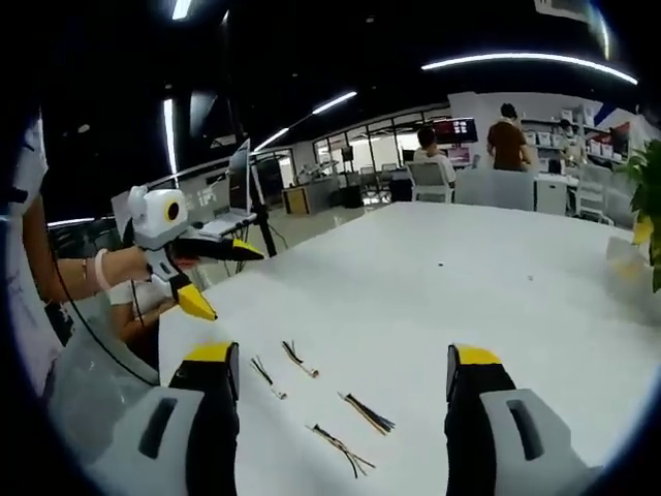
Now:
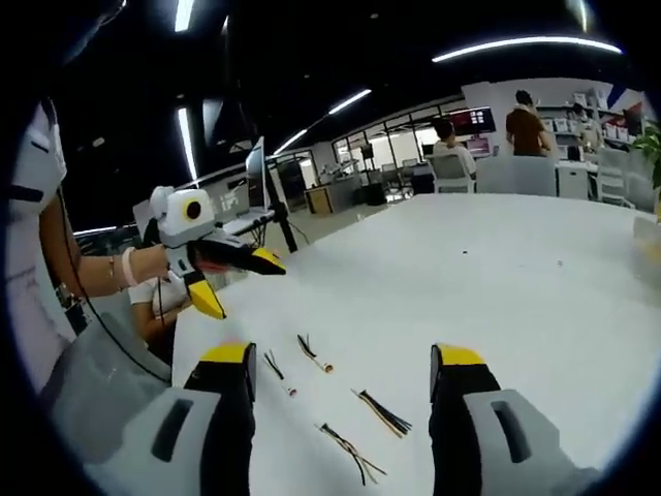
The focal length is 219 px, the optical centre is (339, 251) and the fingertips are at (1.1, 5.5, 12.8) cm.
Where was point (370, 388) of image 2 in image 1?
[354, 391]
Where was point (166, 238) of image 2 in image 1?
[145, 240]
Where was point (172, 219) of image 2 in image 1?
[152, 221]
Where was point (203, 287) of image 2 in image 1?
[192, 290]
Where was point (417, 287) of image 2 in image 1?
[396, 296]
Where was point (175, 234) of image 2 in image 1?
[155, 236]
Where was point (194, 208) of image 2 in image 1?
[174, 209]
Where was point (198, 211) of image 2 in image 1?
[177, 211]
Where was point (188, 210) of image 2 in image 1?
[169, 211]
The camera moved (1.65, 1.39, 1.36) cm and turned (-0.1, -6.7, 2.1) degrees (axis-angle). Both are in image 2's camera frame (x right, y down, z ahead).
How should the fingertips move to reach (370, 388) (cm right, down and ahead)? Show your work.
In image 1: (354, 391)
Lens distortion: large, but it mostly cancels out here
Without the rotation = (354, 391) rotated by (0.1, 6.7, -2.1) degrees = (385, 392)
Shift in x = 385 - 370 = 15 px
Pixels from centre = 385 - 339 = 46 px
Depth = (focal length * move right - pixels from centre * move ahead) / shift = (219 * 1.65 - 46 * 1.36) / 15 = (361.35 - 62.56) / 15 = 298.79 / 15 = 19.9 cm
Right of the camera: about 3.3 cm
Down from the camera: about 14.6 cm
Offset = (right, down, depth) - fingertips = (3.3, 14.6, 19.9) - (1.1, 5.5, 12.8) = (2.2, 9.1, 7.1) cm
Between the fingers? no
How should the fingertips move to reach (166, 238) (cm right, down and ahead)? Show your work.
In image 1: (145, 240)
Lens distortion: too large to triangulate
Estimated depth: about 20.9 cm
Right of the camera: about -21.4 cm
Down from the camera: about -1.7 cm
Offset = (right, down, depth) - fingertips = (-21.4, -1.7, 20.9) - (1.1, 5.5, 12.8) = (-22.5, -7.2, 8.1) cm
Between the fingers? no
